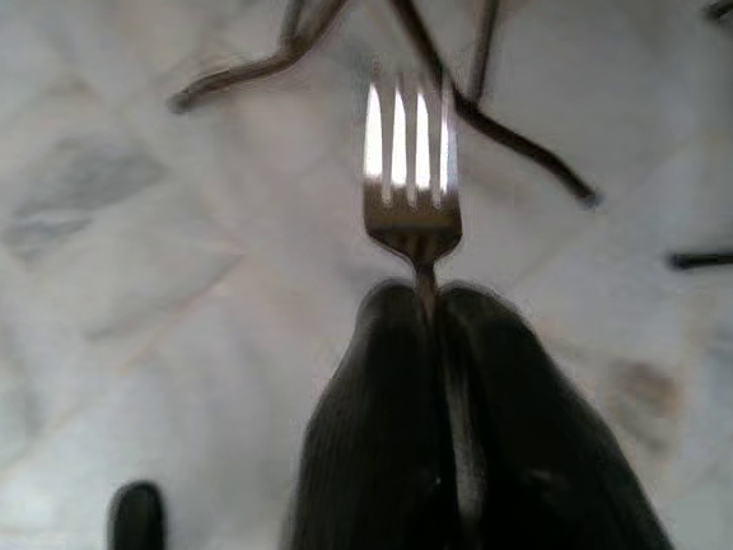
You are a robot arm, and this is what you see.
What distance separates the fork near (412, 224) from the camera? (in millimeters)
110 mm or so.

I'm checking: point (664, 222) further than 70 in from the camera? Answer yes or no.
No.

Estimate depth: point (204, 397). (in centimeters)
Looks like 67.6 cm.

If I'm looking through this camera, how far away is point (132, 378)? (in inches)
Somewhere near 27.0 in.

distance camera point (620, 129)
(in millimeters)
The camera is 816 mm from point (620, 129).

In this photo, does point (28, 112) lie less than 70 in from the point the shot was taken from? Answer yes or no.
Yes.

